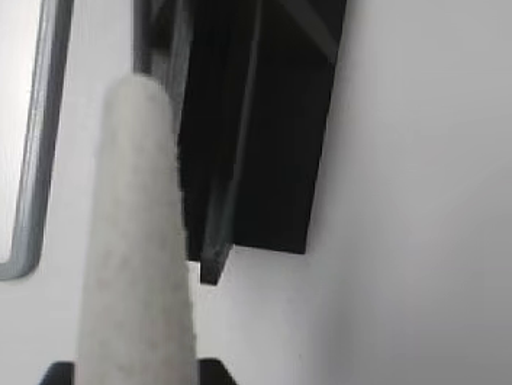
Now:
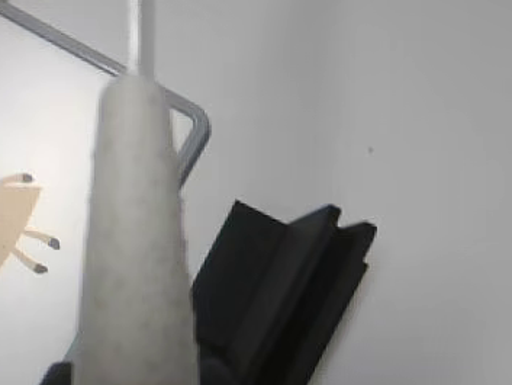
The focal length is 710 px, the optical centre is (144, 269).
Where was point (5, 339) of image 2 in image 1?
out of view
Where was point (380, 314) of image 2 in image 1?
out of view
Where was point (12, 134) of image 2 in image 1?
out of view
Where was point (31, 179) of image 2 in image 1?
out of view
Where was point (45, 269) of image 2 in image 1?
out of view
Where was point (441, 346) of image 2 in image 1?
out of view
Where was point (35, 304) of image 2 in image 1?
out of view
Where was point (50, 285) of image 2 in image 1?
out of view
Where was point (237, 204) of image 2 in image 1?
out of view
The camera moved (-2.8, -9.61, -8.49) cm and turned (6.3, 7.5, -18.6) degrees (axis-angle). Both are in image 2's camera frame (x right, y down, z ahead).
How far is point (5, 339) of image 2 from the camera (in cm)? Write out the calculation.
Same point in image 1: out of view, so can't triangulate
Depth ~ 38.3 cm
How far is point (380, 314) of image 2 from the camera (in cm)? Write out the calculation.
Same point in image 1: out of view, so can't triangulate
Depth ~ 37.7 cm
